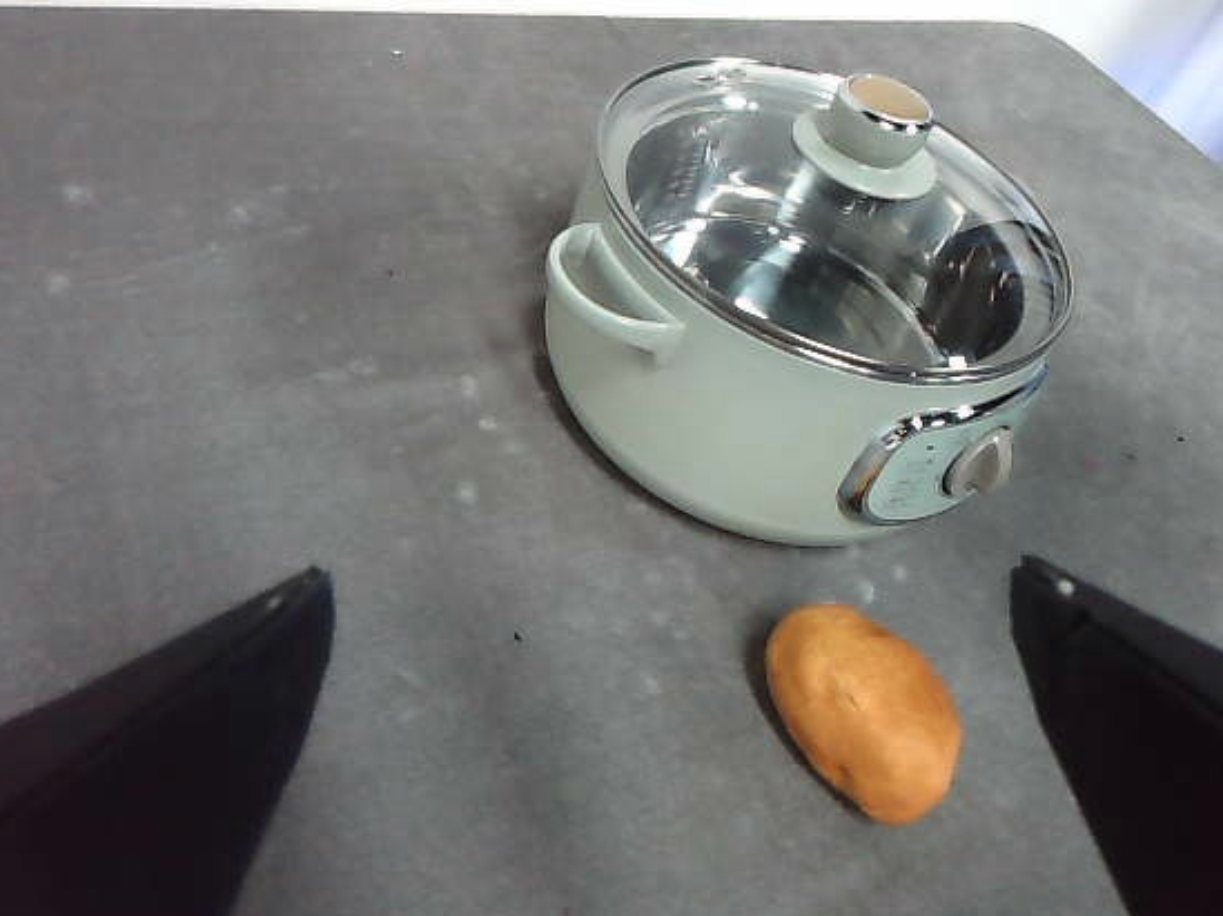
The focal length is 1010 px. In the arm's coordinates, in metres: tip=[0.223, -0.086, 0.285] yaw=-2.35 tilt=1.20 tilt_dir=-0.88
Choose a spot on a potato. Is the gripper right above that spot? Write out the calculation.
Potato: pixel (861, 707)
Spot straight below the gripper: below the picture
Gap right in the picture ≈ 0.133 m
Gap up in the picture ≈ 0.130 m
Picture right, in the arm's axes = (cos(yaw), sin(yaw)) = (cos(-2.35), sin(-2.35)) = (-0.703, -0.711)
Picture up, in the arm's axes = (-sin(yaw), cos(yaw)) = (0.711, -0.703)
Move = gap right * picture right + gap up * picture up = 0.133 * (-0.703, -0.711) + 0.130 * (0.711, -0.703) = (-0.001, -0.186) m
Goal = tip + move = (0.223, -0.086) + (-0.001, -0.186) = (0.222, -0.272) m
Distance to move = sqrt((-0.001)^2 + (-0.186)^2) = 0.186 m
Lined up (within 0.02 m)? 0.186 >= 0.02, so no
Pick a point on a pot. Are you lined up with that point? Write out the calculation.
Pot: pixel (702, 415)
Spot straight below the gripper: below the picture
Gap right in the picture ≈ 0.060 m
Gap up in the picture ≈ 0.237 m
Picture right, in the arm's axes = (cos(yaw), sin(yaw)) = (cos(-2.35), sin(-2.35)) = (-0.703, -0.711)
Picture up, in the arm's axes = (-sin(yaw), cos(yaw)) = (0.711, -0.703)
Move = gap right * picture right + gap up * picture up = 0.060 * (-0.703, -0.711) + 0.237 * (0.711, -0.703) = (0.126, -0.209) m
Goal = tip + move = (0.223, -0.086) + (0.126, -0.209) = (0.349, -0.295) m
Distance to move = sqrt(0.126^2 + (-0.209)^2) = 0.244 m
Lined up (within 0.02 m)? 0.244 >= 0.02, so no
